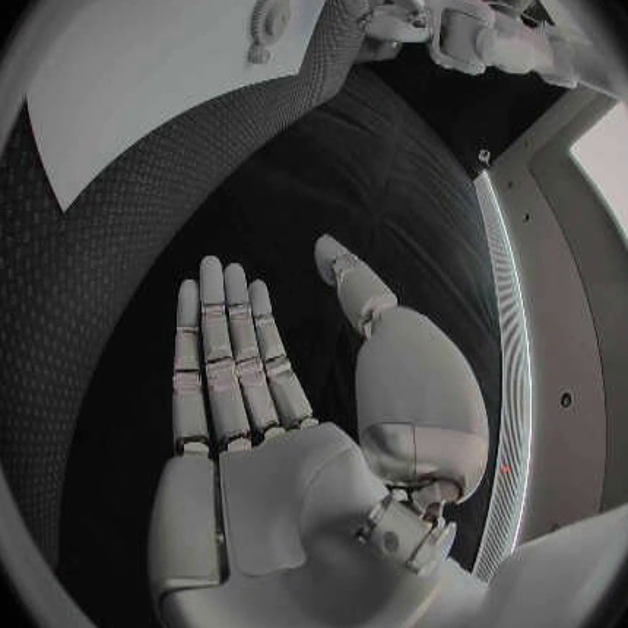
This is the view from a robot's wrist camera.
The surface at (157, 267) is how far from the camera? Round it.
Roughly 0.21 m from the viewpoint.
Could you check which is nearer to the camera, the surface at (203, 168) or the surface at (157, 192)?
Looks like the surface at (157, 192).
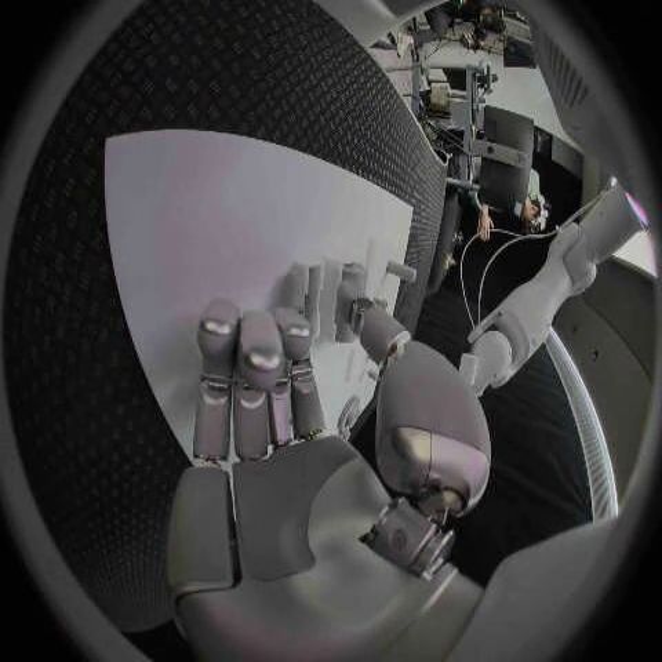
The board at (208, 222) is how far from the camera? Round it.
Roughly 0.08 m from the viewpoint.
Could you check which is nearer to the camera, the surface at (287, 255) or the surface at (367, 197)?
Looks like the surface at (287, 255).
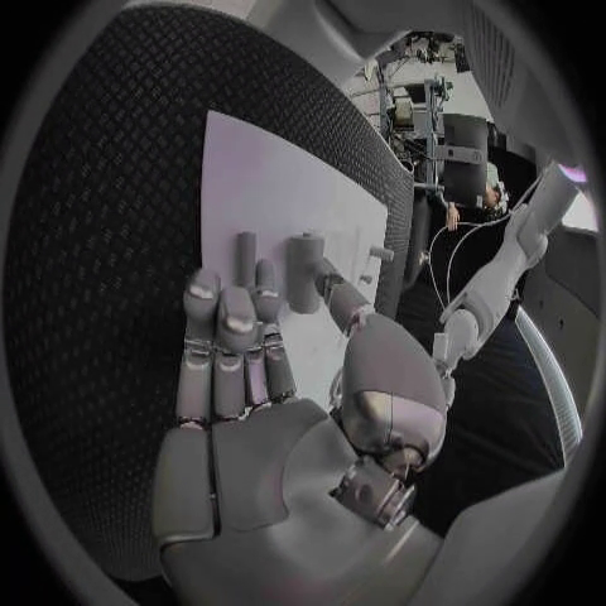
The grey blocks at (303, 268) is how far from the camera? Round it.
Roughly 0.16 m from the viewpoint.
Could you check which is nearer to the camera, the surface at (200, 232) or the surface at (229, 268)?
Looks like the surface at (200, 232).
